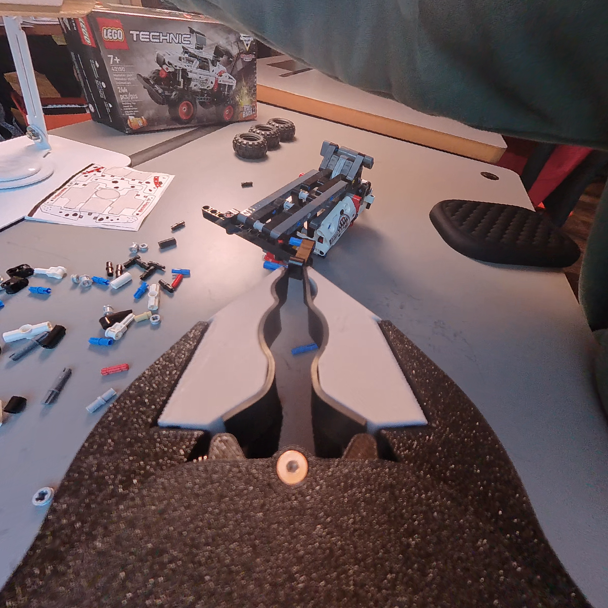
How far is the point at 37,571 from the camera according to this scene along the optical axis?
42 millimetres

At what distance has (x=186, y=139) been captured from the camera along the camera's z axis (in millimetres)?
451

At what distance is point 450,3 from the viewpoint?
15.5 centimetres

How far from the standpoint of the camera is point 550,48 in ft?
0.501

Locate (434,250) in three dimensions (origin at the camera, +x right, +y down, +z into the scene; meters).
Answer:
(0.162, -0.067, 0.334)

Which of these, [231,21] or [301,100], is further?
[301,100]

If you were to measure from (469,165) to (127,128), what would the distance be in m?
0.649

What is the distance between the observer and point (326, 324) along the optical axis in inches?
3.81

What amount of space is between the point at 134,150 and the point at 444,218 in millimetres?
464

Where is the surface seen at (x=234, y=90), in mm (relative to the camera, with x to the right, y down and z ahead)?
(-132, -406, 496)

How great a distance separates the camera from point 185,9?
0.697 ft

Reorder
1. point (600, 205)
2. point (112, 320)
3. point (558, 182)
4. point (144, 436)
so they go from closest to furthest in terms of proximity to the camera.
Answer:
point (144, 436), point (112, 320), point (600, 205), point (558, 182)

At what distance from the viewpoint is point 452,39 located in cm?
16.8

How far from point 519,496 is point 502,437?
0.177 metres

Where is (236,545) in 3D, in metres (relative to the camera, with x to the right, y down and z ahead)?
(-0.011, 0.038, 0.043)

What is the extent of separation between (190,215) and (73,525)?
314mm

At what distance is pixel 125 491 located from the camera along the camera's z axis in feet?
0.171

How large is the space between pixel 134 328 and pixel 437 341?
0.830 feet

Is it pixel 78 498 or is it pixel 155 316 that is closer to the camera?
pixel 78 498

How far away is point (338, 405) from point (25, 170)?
17.45 inches

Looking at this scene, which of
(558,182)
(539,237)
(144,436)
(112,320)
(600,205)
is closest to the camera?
(144,436)

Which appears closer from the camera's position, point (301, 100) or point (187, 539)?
point (187, 539)

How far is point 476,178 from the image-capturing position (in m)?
0.515
